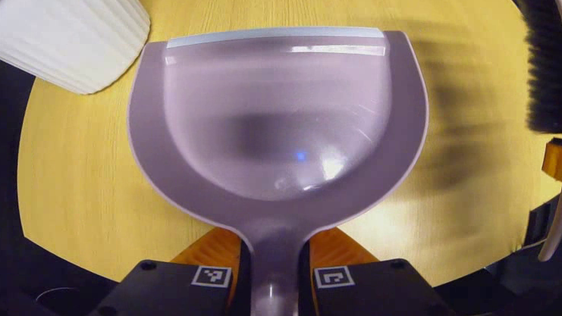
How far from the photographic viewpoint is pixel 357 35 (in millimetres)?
134

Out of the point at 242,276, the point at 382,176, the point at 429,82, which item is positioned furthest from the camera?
the point at 429,82

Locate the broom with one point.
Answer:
(554, 70)

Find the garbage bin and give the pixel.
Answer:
[58,20]

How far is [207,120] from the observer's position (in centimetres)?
15.0

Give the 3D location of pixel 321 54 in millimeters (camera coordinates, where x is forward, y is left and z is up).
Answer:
(143, -27, 76)

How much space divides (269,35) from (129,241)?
0.761 feet

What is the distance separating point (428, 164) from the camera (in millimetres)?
173

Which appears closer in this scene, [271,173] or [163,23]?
[271,173]

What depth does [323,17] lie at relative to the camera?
0.192 meters

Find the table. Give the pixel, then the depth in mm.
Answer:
(76, 183), 196 mm

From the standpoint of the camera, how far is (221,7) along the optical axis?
20.2 centimetres

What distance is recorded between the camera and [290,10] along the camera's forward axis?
195 mm

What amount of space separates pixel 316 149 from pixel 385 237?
10.2 cm

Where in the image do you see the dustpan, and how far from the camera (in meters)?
[277, 114], 0.150 meters

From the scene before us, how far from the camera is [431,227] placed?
0.555 feet

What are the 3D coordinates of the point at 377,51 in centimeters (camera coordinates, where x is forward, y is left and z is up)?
(14.1, -6.7, 8.0)

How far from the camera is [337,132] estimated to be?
0.148 meters

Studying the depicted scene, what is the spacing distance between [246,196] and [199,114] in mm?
68

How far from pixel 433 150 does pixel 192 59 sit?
20.2 centimetres
